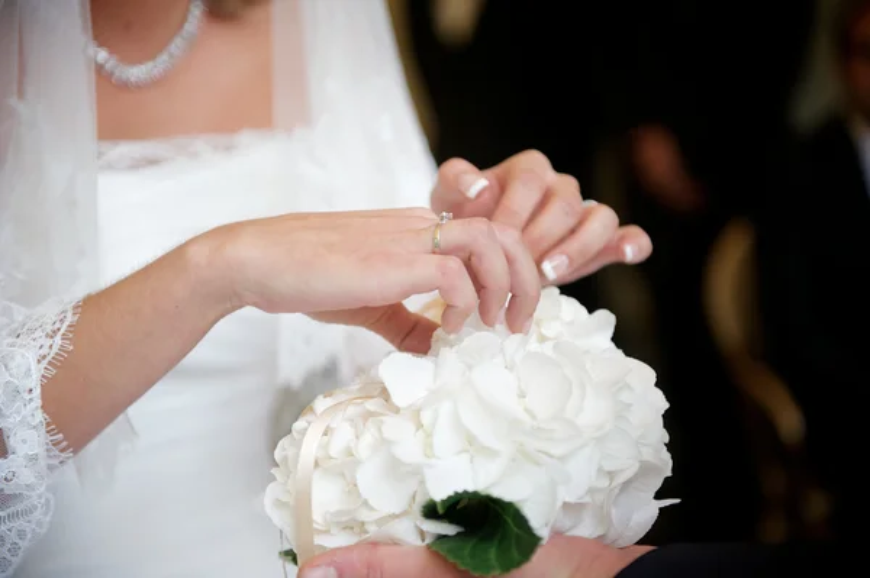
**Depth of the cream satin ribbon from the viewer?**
Around 58.1 centimeters.

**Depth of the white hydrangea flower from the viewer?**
Around 55.6 centimeters.

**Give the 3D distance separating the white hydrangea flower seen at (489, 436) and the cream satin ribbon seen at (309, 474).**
Around 8.9 centimeters.

